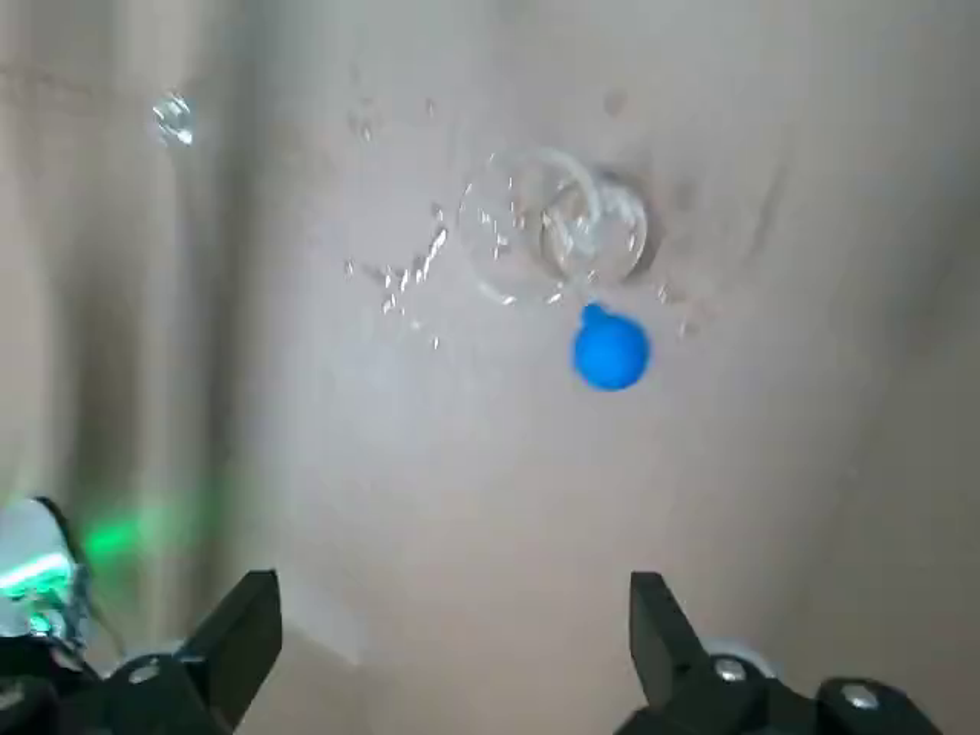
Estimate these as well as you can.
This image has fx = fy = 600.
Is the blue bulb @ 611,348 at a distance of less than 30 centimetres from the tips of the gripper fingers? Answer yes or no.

Yes.

